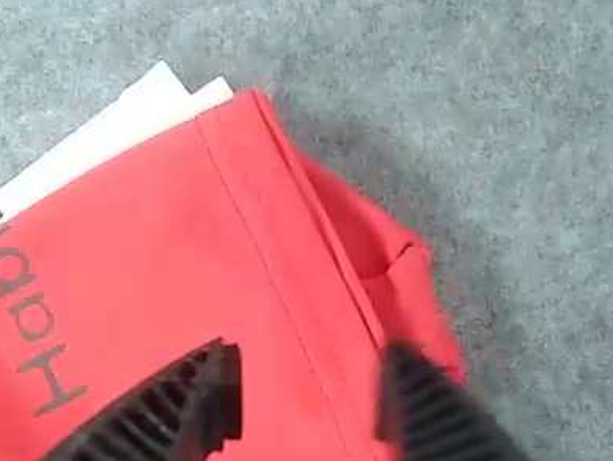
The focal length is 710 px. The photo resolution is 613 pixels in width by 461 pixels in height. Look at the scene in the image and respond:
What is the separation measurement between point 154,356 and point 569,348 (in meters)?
0.127

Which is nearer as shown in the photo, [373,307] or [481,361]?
[373,307]

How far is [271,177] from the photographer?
188mm

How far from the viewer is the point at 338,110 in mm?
230

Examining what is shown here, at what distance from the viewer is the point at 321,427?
18.6 centimetres

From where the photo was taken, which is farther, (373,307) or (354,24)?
(354,24)

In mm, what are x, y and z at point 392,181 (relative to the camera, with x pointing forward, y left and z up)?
(228, -27, 15)

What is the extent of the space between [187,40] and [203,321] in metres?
0.097

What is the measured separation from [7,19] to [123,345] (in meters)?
0.120

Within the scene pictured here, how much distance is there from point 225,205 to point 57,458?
103mm

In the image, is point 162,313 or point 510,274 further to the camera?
point 510,274

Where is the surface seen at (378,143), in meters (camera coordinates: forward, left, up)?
(0.229, -0.023, 0.027)

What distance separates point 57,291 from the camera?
0.198 metres

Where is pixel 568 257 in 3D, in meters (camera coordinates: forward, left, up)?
(0.225, -0.081, -0.008)

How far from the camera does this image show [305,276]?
0.611 feet

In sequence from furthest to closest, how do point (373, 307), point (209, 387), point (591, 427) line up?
point (591, 427)
point (373, 307)
point (209, 387)

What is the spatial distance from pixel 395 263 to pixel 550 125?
0.075 meters

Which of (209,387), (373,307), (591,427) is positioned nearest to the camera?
(209,387)

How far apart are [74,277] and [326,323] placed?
7.2 cm

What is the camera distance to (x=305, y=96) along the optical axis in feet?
0.758

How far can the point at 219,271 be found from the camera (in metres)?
0.191

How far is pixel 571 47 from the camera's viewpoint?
0.744 feet

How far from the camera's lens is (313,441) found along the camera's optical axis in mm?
186
